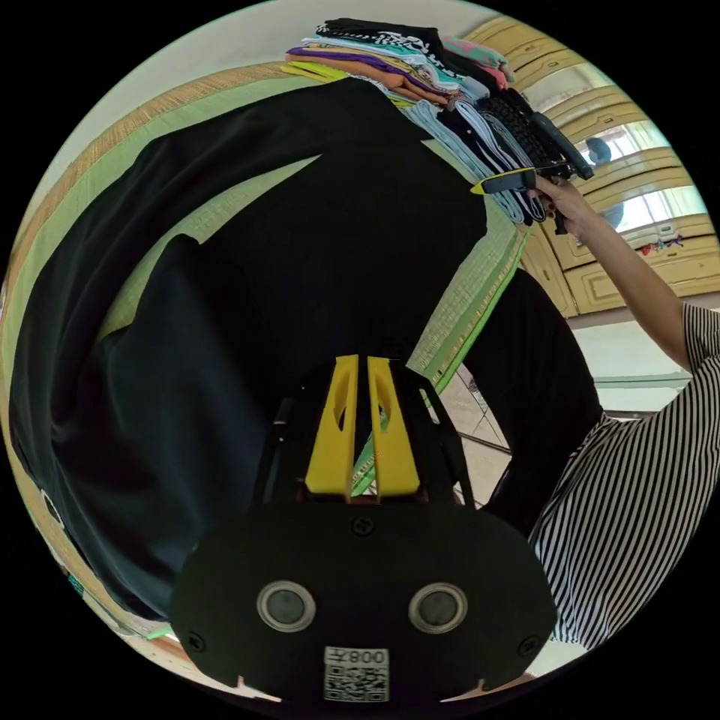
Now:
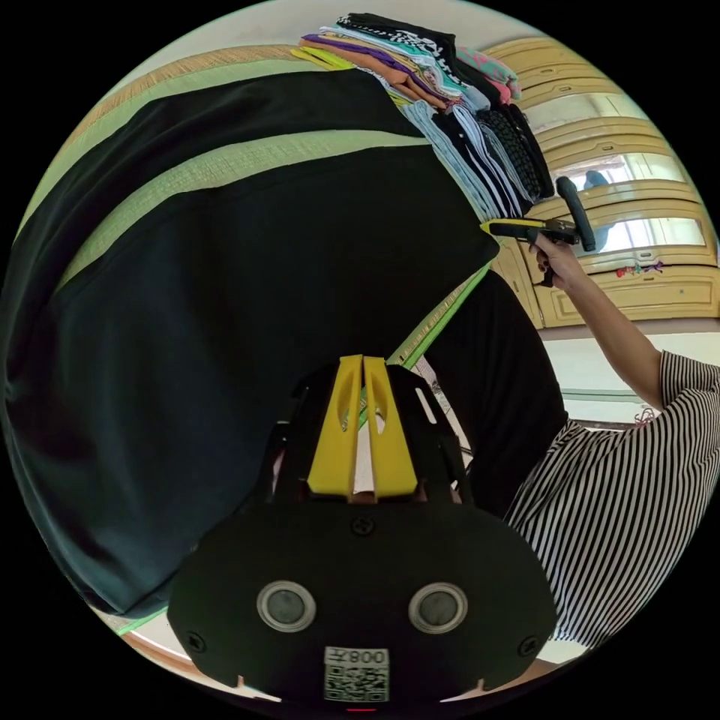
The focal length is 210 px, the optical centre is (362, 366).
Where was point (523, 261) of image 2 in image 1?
[549, 246]
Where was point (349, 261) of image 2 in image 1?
[383, 282]
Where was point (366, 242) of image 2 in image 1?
[397, 261]
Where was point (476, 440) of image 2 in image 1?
[515, 439]
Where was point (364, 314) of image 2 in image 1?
[403, 331]
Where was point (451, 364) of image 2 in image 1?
[487, 366]
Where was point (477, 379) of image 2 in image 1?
[513, 379]
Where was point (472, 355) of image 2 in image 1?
[508, 356]
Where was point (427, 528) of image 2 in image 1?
on the gripper
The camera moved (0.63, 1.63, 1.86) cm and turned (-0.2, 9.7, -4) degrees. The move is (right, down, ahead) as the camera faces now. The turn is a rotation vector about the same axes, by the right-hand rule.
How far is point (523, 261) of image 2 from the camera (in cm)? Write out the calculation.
Match in image 1: (549, 246)
Lens distortion: too large to triangulate
Estimated depth ≈ 109.8 cm
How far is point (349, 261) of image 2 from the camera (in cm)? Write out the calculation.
Match in image 1: (383, 282)
Lens distortion: too large to triangulate
Estimated depth ≈ 20.2 cm
